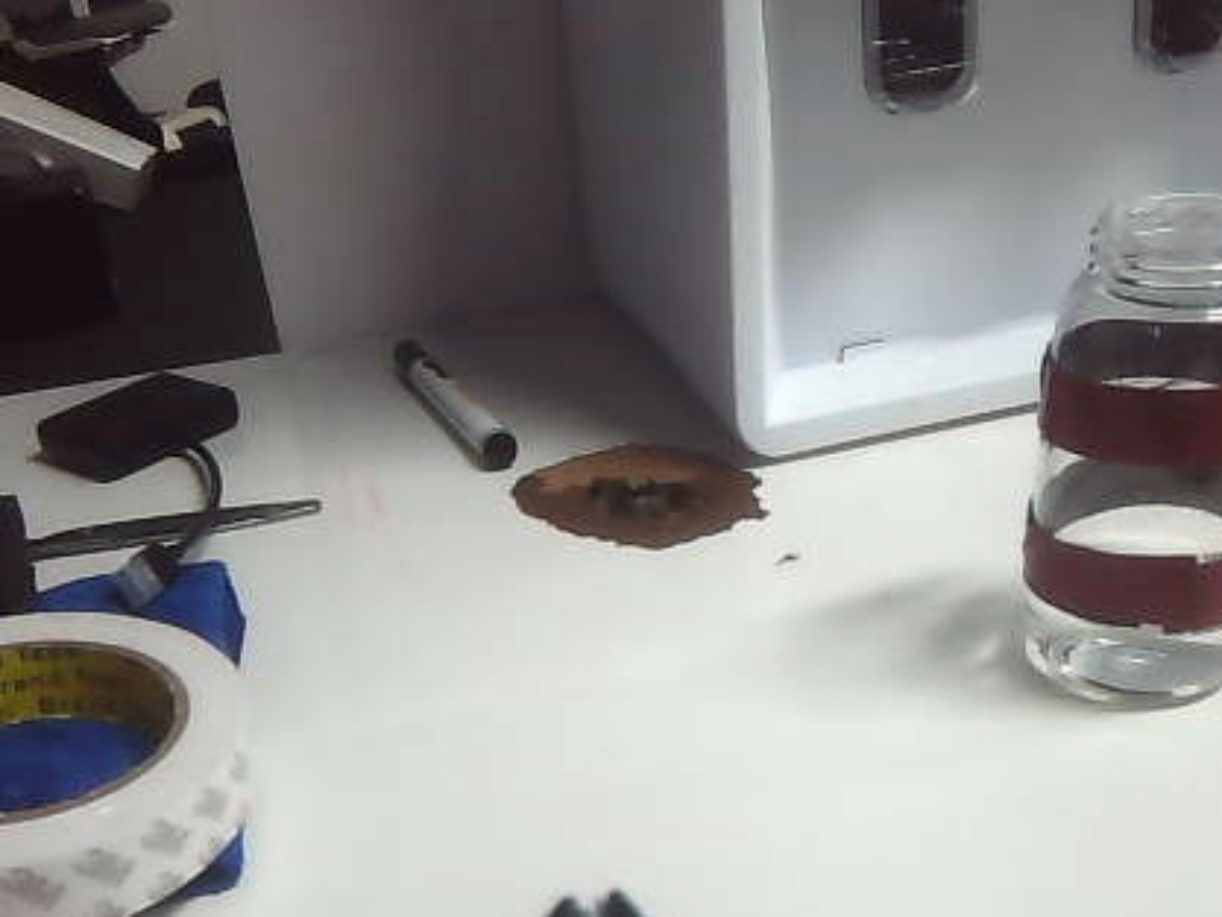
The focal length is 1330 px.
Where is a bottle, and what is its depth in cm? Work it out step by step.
Position in the image: (1170, 394)
Opposite edges: (1140, 705), (1193, 195)
Size in pixels = sqrt((1193 - 1140)**2 + (705 - 195)**2) = 513 px
True size ~ 13.8 cm
Distance = focal length * true size / size in pixels = 1330 * 13.8 / 513 = 35.8 cm
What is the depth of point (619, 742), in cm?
39.3
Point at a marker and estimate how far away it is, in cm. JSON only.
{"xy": [476, 429], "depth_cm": 57.3}
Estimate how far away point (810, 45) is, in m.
0.466
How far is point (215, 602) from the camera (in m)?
0.442
